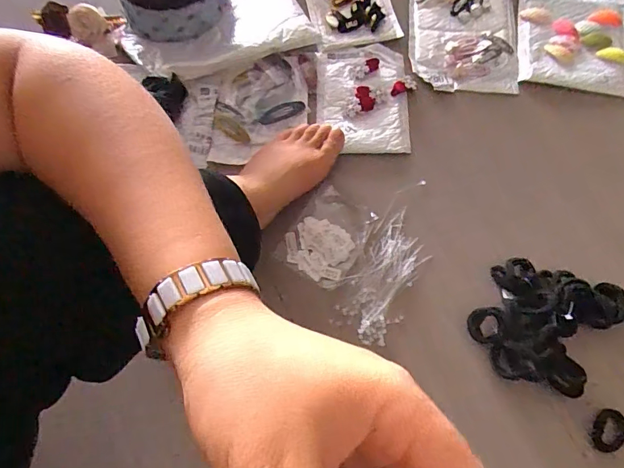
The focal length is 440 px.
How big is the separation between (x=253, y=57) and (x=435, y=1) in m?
0.299

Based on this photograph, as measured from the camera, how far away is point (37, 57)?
219mm

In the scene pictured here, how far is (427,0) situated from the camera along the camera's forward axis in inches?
26.42

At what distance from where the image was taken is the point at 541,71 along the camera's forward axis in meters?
0.619

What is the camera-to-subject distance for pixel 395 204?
1.813 feet

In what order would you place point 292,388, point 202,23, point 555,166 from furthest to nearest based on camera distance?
point 202,23
point 555,166
point 292,388

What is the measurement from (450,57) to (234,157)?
1.117ft

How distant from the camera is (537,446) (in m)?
0.452

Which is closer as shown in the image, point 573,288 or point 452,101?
point 573,288

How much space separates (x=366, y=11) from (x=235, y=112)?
0.844ft

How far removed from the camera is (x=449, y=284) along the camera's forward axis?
512 mm

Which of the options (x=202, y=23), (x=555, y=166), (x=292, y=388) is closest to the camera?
(x=292, y=388)

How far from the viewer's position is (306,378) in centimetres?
14.1

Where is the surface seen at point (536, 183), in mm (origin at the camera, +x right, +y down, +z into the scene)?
(292, -65, 570)

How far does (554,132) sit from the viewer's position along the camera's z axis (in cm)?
59.3

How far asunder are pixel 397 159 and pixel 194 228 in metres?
0.436

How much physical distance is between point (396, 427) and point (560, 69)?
65.1 cm

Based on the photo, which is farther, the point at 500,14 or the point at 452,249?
the point at 500,14

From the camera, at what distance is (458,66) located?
0.624 m

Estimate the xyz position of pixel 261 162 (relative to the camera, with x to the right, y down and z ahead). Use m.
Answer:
(-0.063, -0.090, 0.547)

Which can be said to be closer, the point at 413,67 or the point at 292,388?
the point at 292,388

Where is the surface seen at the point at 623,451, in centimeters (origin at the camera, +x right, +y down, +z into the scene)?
(31.8, 22.2, 44.8)

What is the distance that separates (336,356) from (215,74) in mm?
547
